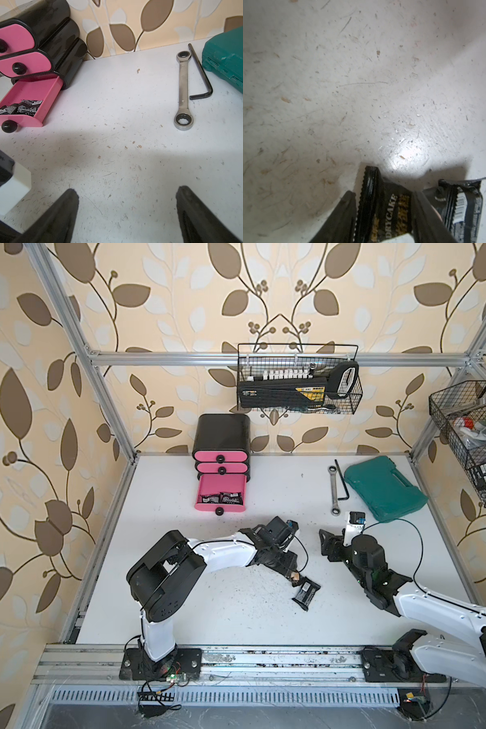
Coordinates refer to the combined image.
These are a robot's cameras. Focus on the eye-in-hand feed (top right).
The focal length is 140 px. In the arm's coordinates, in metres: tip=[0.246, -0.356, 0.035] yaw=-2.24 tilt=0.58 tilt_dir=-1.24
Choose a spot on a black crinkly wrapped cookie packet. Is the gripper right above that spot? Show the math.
Black crinkly wrapped cookie packet: at (386, 210)
Spot straight below the gripper: (381, 193)
Error right in the picture ≈ 0.002 m
Error up in the picture ≈ -0.011 m
Picture right, in the arm's axes = (cos(yaw), sin(yaw)) = (cos(-2.24), sin(-2.24)) = (-0.620, -0.784)
Picture up, in the arm's axes = (-sin(yaw), cos(yaw)) = (0.784, -0.620)
Move = error right · picture right + error up · picture up = 0.002 · (-0.620, -0.784) + (-0.011) · (0.784, -0.620) = (-0.010, 0.005) m
Goal = tip + move = (0.246, -0.356) + (-0.010, 0.005) = (0.236, -0.351) m
Distance to move = √((-0.010)² + 0.005²) = 0.011 m
Lined up (within 0.02 m)? 0.011 < 0.02, so yes
